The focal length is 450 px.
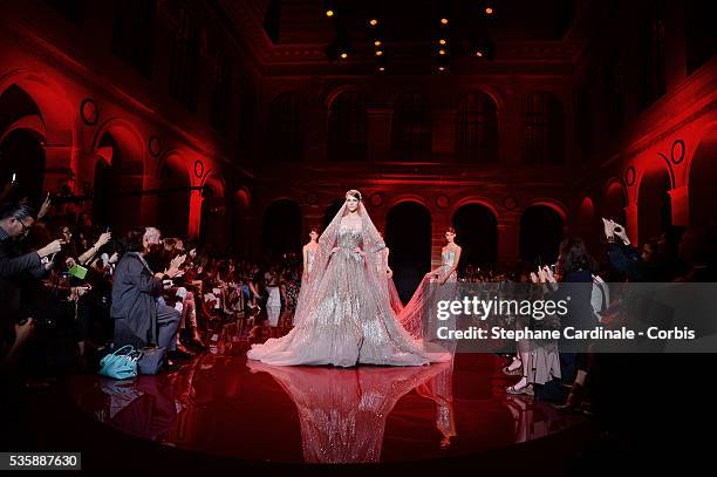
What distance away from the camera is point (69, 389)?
4020mm

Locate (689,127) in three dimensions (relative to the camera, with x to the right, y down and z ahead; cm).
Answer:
(678, -228, 930)

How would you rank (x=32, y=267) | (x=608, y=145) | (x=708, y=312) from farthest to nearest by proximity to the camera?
1. (x=608, y=145)
2. (x=32, y=267)
3. (x=708, y=312)

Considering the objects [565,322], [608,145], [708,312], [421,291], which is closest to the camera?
[708,312]

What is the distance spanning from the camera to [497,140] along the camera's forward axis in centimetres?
1820

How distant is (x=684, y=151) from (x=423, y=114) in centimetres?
1045

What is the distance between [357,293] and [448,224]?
42.6 feet

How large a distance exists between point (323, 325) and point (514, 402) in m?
2.26

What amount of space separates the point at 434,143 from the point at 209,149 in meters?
8.62

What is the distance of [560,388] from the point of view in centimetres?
417

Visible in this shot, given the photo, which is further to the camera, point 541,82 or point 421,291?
point 541,82

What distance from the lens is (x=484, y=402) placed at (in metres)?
4.04

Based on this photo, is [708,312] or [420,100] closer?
[708,312]

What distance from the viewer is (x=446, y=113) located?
18016 mm

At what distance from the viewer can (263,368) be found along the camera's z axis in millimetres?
5117

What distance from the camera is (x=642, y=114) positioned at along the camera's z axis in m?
11.1

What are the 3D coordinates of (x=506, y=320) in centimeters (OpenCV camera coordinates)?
(337, 186, 1031)

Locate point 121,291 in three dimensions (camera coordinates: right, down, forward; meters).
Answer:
(-2.49, 0.55, 4.77)

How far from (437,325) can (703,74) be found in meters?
7.07

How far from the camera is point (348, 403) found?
3.69 meters

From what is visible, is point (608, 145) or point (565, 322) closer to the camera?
point (565, 322)

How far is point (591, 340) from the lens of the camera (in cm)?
360

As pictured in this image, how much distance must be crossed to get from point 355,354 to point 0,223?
11.7ft
